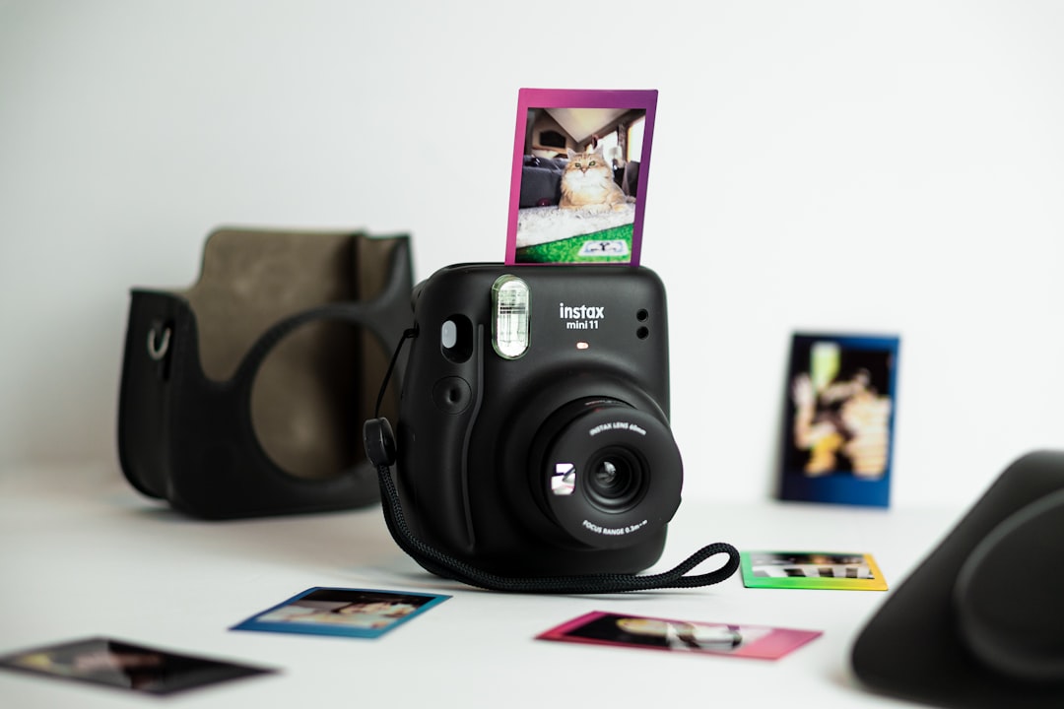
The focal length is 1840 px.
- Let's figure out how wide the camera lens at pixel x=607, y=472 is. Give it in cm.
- 5.8 centimetres
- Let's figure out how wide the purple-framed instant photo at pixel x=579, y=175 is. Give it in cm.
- 5.1 centimetres
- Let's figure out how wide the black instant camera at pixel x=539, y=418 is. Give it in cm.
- 10.2 centimetres
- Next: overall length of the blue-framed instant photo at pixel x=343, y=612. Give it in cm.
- 7.8 centimetres
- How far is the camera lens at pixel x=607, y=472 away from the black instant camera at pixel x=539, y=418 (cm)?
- 3.3 centimetres
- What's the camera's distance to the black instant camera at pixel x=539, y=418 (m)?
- 0.682 metres
